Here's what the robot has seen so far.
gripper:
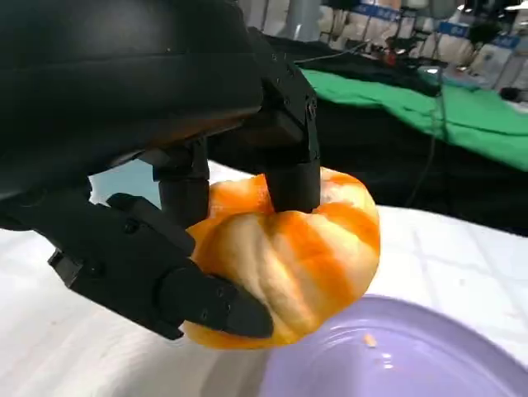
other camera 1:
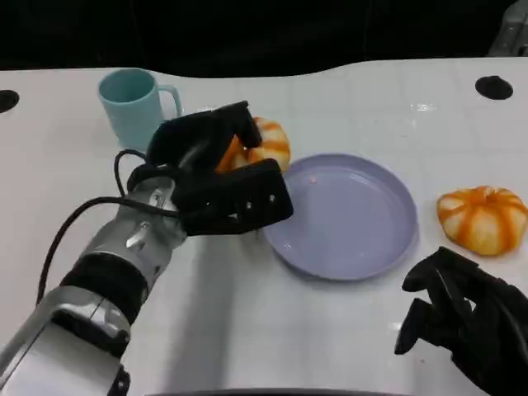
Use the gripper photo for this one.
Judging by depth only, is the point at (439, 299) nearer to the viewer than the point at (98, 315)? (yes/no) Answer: no
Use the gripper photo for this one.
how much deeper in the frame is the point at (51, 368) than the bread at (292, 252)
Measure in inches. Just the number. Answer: 2.2
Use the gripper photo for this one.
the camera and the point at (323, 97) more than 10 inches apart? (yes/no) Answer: yes
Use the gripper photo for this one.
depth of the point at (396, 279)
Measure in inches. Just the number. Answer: 12.3
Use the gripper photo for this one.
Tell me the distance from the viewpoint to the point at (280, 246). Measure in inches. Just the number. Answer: 4.9
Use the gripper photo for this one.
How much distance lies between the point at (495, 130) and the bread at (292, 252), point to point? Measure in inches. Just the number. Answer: 24.8
